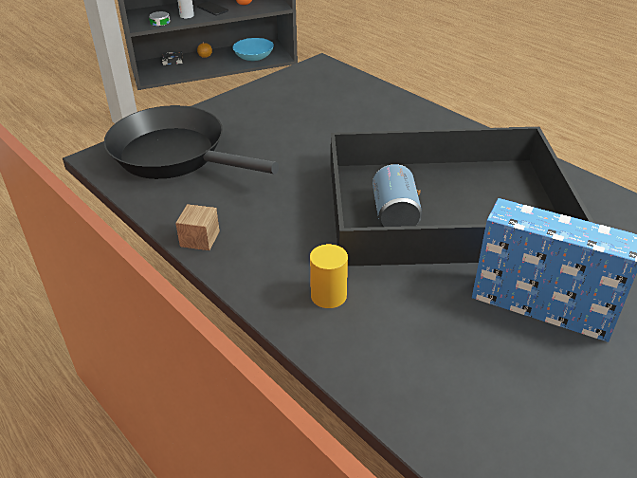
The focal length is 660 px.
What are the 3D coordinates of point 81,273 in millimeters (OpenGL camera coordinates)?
(-415, -61, -1143)

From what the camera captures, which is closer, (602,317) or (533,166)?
(602,317)

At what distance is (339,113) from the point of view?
58.33 inches

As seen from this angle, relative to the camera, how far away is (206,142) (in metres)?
1.385

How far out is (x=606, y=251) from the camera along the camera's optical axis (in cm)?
87.8

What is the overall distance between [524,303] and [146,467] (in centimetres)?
95.3

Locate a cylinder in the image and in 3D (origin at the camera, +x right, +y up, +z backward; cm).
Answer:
(328,276), at (1.4, -5.5, -97.3)

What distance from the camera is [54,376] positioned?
1.686 metres

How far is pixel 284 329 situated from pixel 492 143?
0.589 meters

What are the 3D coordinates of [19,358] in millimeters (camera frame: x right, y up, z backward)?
(-796, -317, -1732)

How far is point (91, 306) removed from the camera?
1.198 metres

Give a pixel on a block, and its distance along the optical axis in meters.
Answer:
[197, 227], 1.093 meters

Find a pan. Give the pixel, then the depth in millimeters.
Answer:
(172, 143), 1383 millimeters

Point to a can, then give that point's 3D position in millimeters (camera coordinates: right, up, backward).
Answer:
(396,196), at (130, 70, -1108)

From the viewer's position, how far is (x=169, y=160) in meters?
1.333

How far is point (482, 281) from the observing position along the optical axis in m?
1.001

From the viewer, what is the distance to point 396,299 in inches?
40.58

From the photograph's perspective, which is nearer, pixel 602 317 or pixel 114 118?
pixel 602 317

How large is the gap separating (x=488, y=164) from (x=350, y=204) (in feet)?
0.996

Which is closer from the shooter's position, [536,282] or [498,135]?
[536,282]

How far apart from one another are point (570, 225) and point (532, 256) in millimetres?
66
